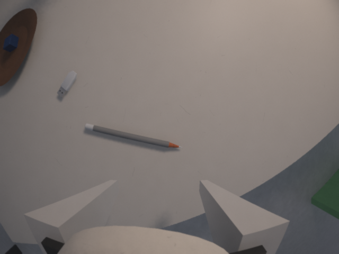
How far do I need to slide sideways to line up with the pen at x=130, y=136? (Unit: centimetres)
3.6 centimetres to the left
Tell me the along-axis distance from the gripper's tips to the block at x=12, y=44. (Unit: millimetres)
35 millimetres
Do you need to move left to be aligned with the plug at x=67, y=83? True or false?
true
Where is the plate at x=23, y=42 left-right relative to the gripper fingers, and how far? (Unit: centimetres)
25.9 centimetres to the left
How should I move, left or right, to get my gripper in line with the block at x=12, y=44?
left
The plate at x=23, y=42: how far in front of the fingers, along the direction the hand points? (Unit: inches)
2.0 inches
